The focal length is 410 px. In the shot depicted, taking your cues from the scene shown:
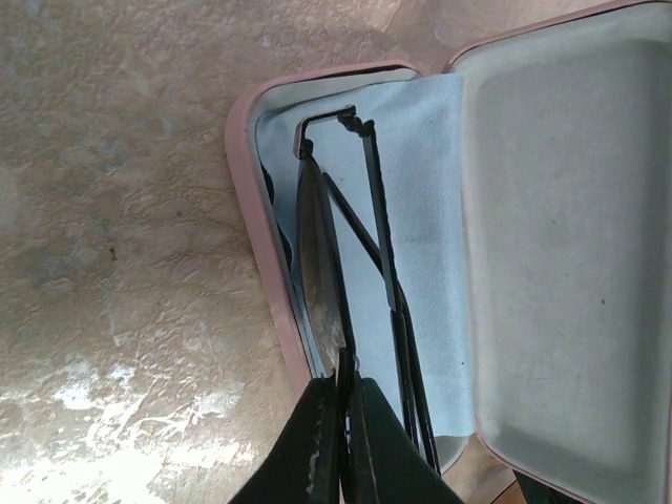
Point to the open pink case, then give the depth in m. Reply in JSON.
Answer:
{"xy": [567, 264], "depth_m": 0.135}

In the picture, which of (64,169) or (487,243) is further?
(487,243)

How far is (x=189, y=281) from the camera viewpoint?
114 millimetres

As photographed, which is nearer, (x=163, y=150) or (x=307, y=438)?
(x=307, y=438)

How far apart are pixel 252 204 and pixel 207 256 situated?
2.0 centimetres

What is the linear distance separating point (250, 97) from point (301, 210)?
0.034 meters

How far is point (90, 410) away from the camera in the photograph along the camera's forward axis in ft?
0.346

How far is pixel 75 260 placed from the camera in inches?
3.85

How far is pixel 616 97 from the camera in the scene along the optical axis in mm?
108

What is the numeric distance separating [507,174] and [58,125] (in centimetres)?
12.9

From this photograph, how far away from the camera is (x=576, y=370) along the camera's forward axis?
14.4cm

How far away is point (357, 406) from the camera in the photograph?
0.075 metres

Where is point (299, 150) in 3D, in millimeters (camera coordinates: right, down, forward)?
(-11, -29, 115)

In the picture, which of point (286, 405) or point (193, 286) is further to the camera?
point (286, 405)

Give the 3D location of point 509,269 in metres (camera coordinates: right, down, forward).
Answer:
(0.063, 0.006, 0.150)

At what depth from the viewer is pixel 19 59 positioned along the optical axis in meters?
0.086

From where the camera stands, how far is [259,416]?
0.135 metres

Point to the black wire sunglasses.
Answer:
(317, 264)

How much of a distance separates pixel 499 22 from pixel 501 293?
11.1cm
